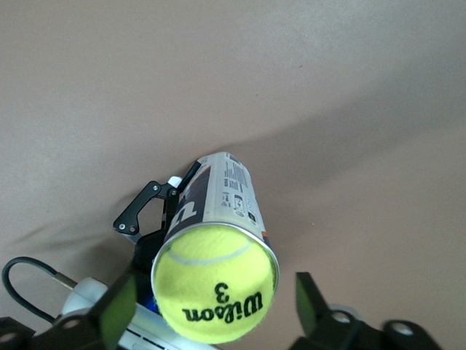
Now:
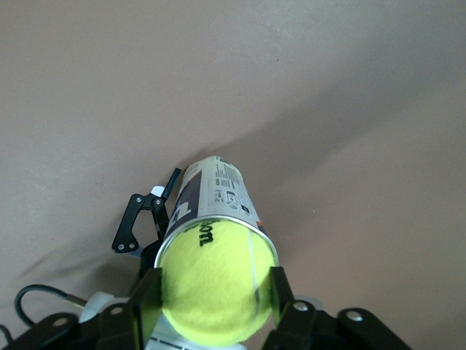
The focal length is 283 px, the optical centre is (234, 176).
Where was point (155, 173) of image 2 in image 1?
[160, 162]
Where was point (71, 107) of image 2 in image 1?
[86, 83]
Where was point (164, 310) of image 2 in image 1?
moved
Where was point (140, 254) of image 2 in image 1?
[136, 241]
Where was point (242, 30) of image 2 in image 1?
[269, 31]
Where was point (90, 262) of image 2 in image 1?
[83, 239]
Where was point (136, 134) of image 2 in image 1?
[147, 119]
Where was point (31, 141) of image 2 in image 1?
[41, 111]
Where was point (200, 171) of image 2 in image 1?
[209, 168]
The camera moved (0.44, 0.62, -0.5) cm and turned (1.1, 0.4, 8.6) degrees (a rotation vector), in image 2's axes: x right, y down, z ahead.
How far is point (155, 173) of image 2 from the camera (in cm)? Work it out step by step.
Match in image 1: (160, 162)
Lens distortion: small
Without the rotation = (160, 162) rotated by (-1.1, -0.4, -8.6) degrees = (157, 179)
Shift in y = 179 - 173 = 6 px, too small to triangulate
Estimated depth ~ 35.8 cm
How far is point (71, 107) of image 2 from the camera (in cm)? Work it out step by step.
Match in image 1: (86, 83)
Lens distortion: small
Without the rotation = (86, 83) rotated by (-1.1, -0.4, -8.6) degrees = (72, 112)
Shift in y = 112 - 107 = 5 px, too small to triangulate
Estimated depth ~ 32.8 cm
